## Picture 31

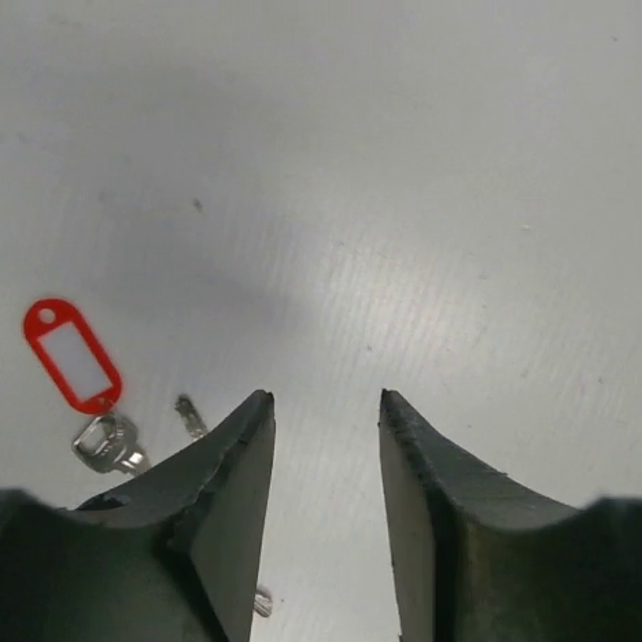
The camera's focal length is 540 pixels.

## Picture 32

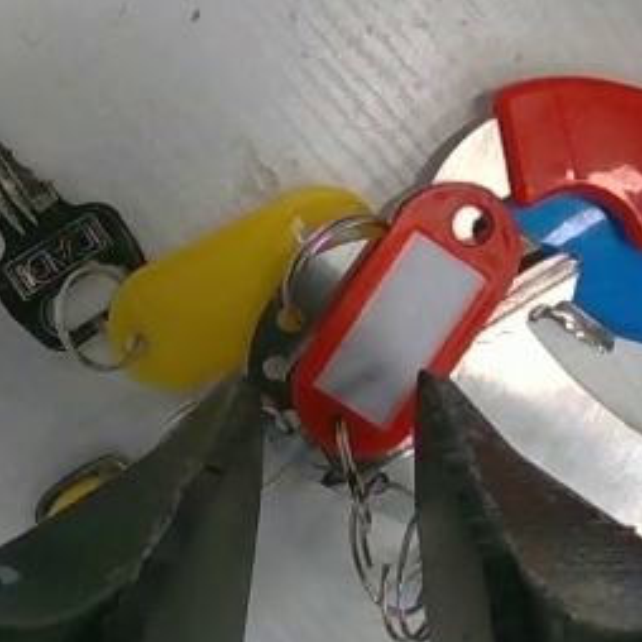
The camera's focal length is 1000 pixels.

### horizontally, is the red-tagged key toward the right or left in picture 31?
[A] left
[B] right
A

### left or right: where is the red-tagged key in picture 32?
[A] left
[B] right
B

